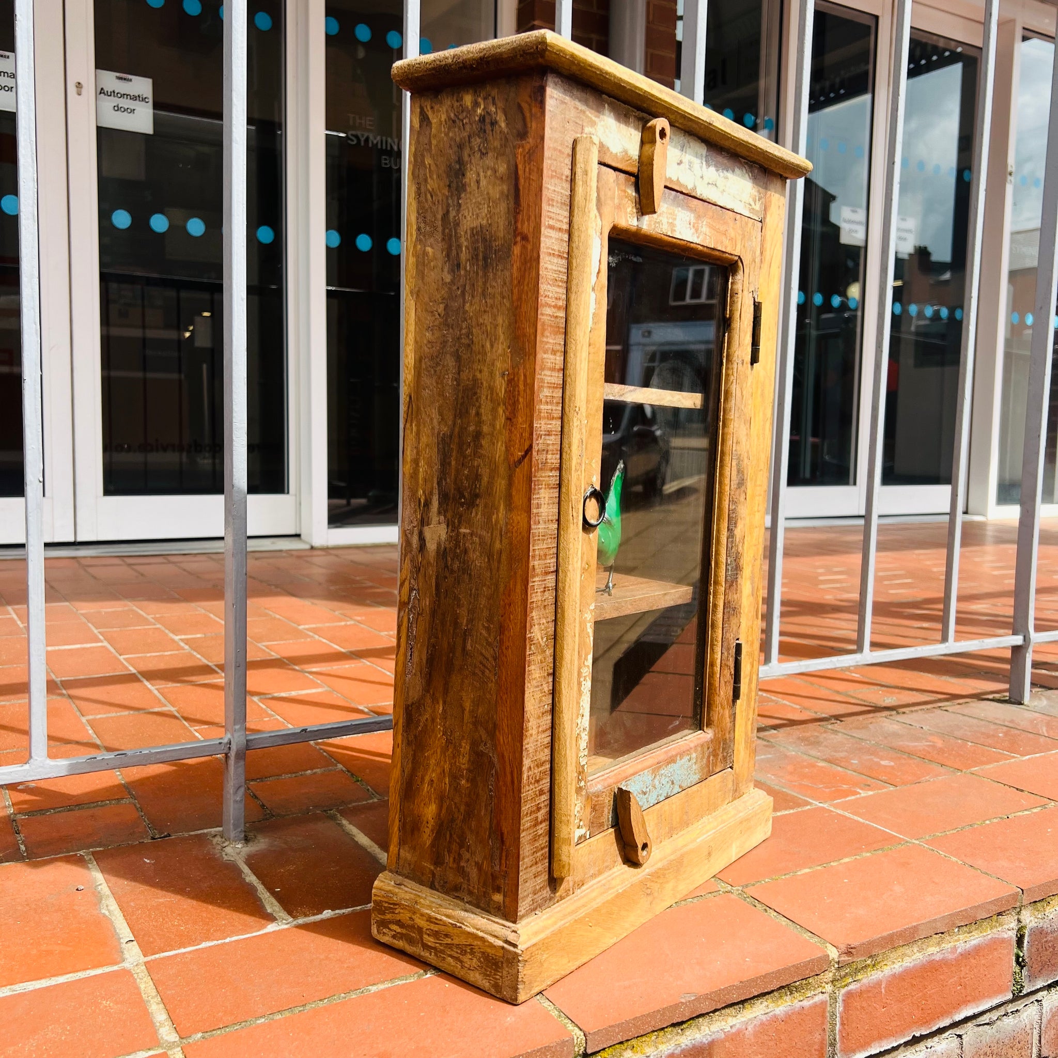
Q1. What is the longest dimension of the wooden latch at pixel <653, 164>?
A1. 0.062 m

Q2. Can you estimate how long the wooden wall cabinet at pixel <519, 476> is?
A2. 0.598 m

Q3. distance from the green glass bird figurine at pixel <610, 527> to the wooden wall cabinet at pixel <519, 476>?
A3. 0.118 m

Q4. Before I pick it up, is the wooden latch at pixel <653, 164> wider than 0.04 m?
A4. no

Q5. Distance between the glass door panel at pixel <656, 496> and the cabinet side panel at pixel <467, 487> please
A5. 0.170 m

